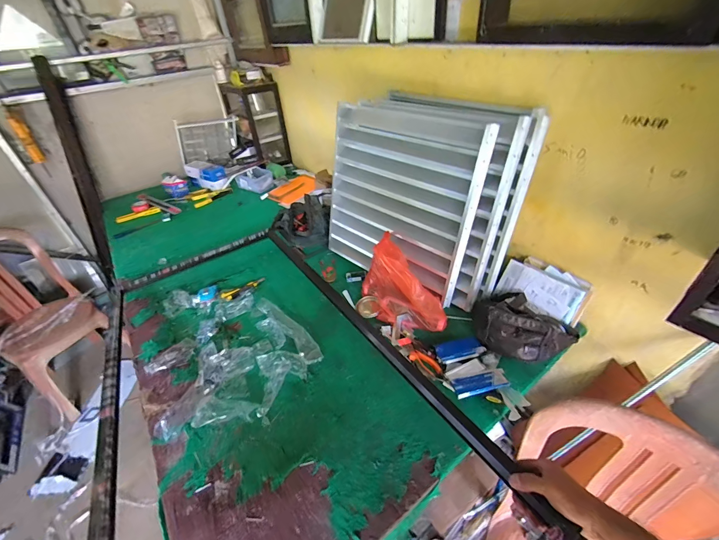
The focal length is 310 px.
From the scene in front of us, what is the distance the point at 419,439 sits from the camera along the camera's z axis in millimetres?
775

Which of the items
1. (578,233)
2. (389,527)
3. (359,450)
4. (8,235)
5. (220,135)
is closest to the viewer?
(389,527)

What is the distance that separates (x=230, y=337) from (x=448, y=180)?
2.878ft

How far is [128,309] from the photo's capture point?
1.28m

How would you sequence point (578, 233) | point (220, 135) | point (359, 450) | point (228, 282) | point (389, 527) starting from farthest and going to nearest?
point (220, 135)
point (228, 282)
point (578, 233)
point (359, 450)
point (389, 527)

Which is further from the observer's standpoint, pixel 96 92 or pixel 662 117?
pixel 96 92

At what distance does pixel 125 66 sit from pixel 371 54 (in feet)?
5.20

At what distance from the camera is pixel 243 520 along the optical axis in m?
0.67

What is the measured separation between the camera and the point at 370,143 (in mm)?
1158

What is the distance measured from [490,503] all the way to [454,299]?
2.612 feet

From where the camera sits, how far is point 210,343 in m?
1.02

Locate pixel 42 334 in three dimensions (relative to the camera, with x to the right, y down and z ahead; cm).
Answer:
(-147.7, 30.2, 146.7)

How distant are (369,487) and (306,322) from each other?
0.56 m

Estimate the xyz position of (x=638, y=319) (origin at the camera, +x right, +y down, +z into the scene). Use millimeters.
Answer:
(807, 142, 908)

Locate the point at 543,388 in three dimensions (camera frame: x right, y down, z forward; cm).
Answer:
(76.0, 49.1, 130.1)

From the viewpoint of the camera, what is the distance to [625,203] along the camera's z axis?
2.856ft

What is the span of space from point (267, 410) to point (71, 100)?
2.13 metres

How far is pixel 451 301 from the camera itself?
43.28 inches

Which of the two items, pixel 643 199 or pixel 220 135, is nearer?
pixel 643 199

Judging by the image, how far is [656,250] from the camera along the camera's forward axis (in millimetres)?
805

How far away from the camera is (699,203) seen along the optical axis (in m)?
0.75

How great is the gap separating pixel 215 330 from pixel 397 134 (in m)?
0.92

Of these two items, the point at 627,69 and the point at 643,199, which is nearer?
the point at 627,69
